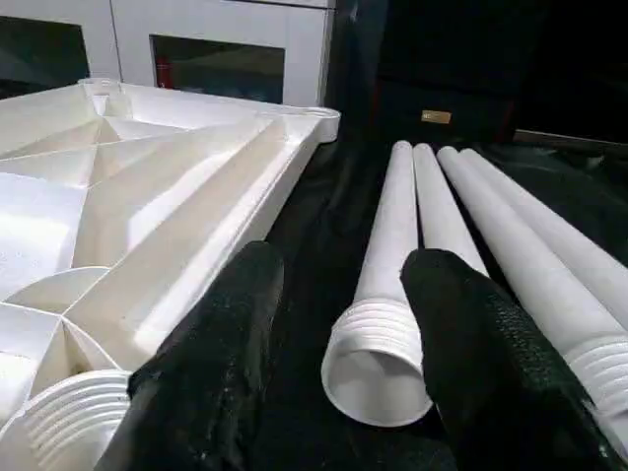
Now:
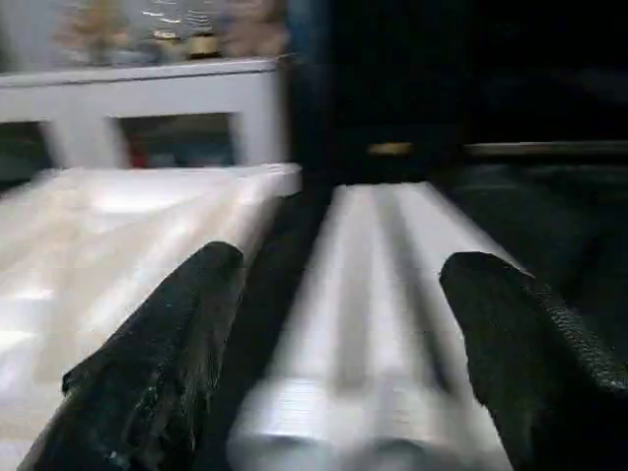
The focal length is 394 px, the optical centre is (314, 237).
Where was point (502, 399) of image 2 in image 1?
on the gripper
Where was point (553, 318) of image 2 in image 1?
on the gripper
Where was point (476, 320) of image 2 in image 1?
on the gripper
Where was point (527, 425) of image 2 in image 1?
on the gripper
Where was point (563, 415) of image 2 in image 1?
on the gripper
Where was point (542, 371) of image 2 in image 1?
on the gripper
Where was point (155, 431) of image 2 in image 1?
on the gripper
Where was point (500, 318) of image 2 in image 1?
on the gripper
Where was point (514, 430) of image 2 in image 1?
on the gripper
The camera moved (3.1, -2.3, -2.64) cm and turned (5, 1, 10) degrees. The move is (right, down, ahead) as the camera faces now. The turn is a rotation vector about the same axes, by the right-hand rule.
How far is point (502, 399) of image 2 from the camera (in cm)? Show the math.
Match in image 1: it moves with the camera, so can't triangulate
Depth by eye ≈ 7.5 cm
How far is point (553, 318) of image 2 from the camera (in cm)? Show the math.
Match in image 1: it moves with the camera, so can't triangulate
Depth by eye ≈ 6.7 cm
